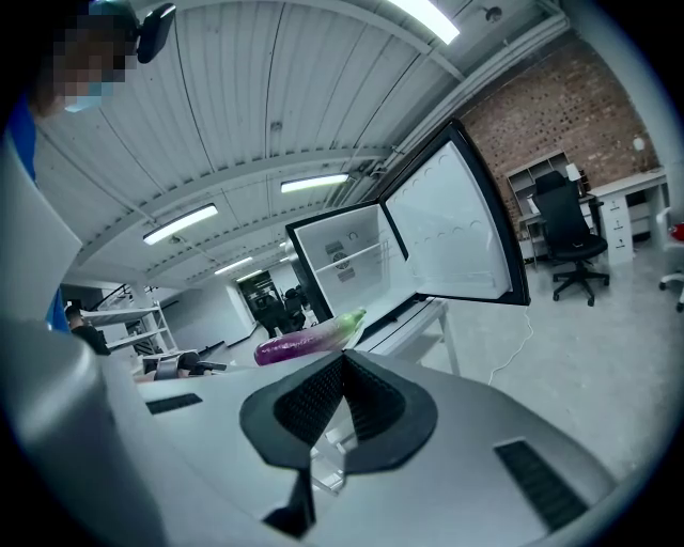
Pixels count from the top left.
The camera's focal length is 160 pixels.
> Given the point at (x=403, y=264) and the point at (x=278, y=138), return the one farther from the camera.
That would be the point at (x=278, y=138).
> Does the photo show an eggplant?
Yes
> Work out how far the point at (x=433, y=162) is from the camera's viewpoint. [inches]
That's 13.4 inches.
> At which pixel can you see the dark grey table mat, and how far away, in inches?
I can't see the dark grey table mat here.
